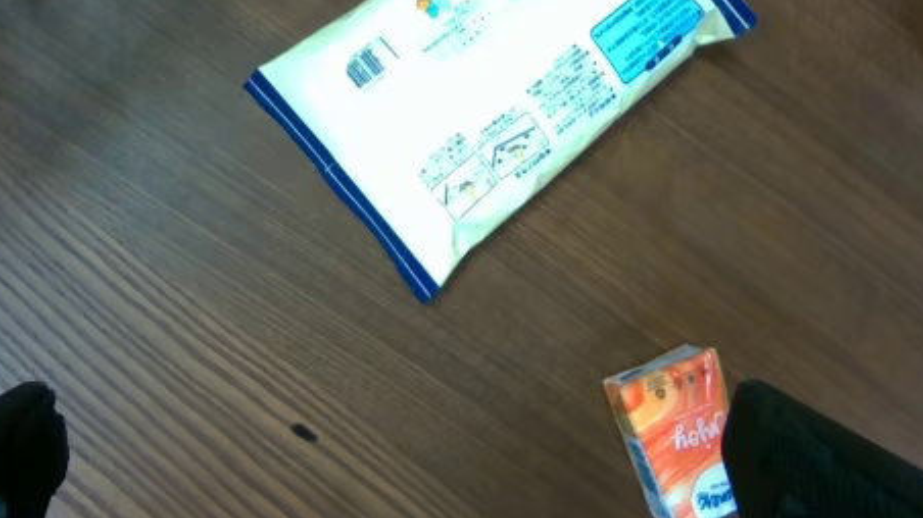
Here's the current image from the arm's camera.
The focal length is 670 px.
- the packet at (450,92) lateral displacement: right: 1.1 inches
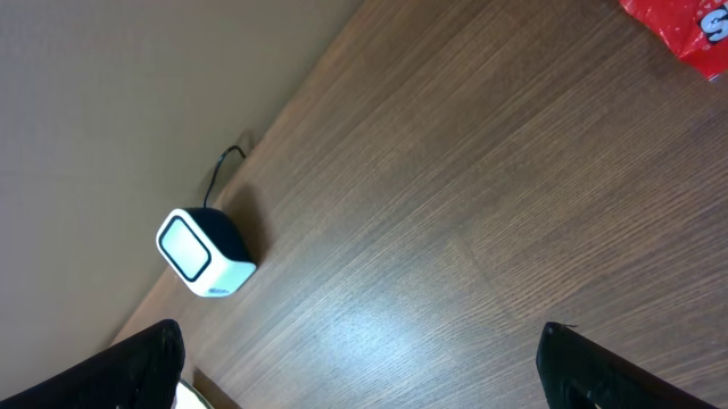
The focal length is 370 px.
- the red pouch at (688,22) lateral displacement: right: 9.0 inches
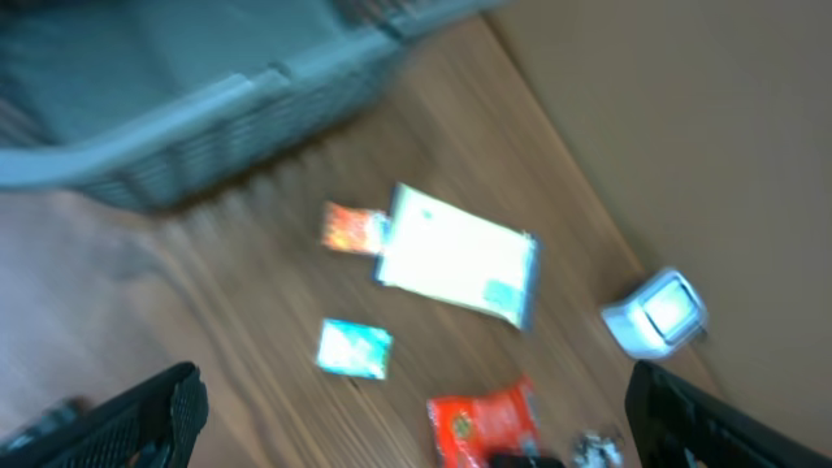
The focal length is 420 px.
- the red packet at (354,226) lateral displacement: left: 3.0 inches
